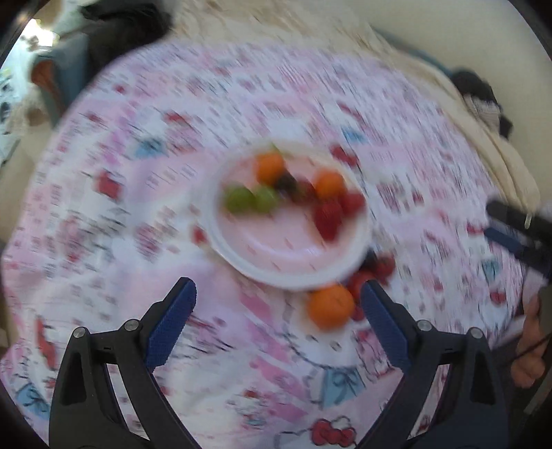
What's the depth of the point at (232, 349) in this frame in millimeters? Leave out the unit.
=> 159
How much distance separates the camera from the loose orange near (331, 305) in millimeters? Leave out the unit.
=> 171
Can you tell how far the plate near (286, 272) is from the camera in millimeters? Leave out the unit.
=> 204
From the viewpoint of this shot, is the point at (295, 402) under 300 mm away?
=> yes
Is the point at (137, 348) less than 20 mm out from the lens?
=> no
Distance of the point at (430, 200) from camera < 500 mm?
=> yes
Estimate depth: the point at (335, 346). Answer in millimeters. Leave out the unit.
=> 169
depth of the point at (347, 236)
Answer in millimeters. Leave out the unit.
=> 239
